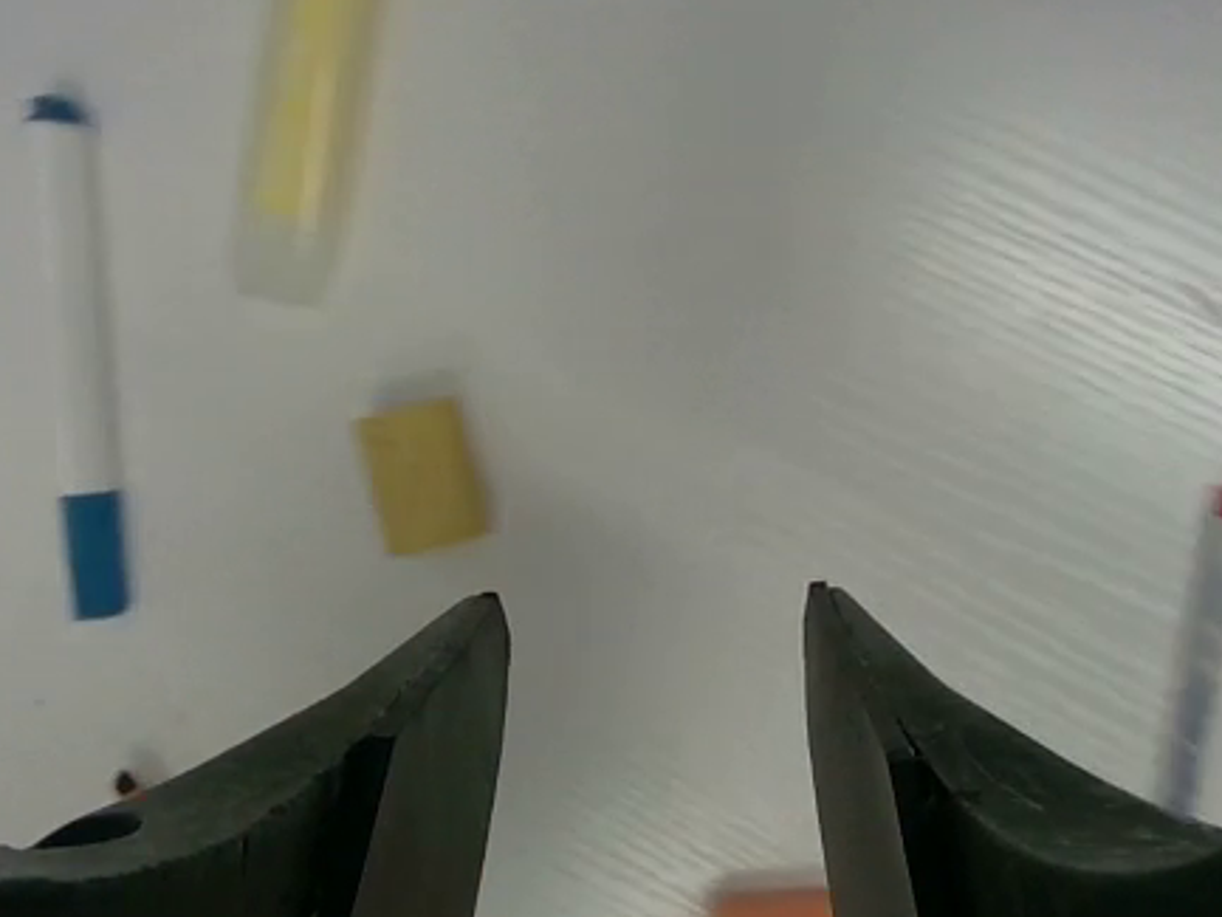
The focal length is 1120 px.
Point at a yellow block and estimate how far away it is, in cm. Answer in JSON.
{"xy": [416, 447], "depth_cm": 24.5}
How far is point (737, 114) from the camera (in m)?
0.242
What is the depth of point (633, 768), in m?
0.255
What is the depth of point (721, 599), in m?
0.250
